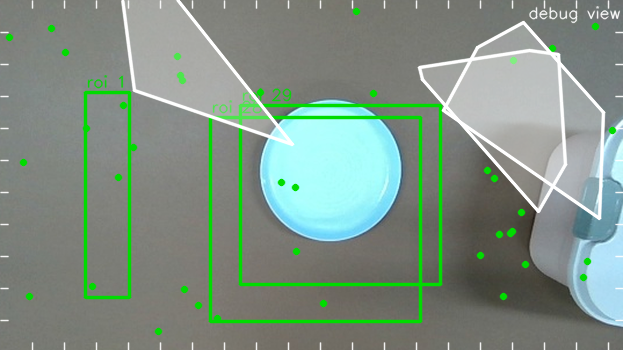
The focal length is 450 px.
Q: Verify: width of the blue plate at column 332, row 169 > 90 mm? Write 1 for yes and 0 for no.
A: 1
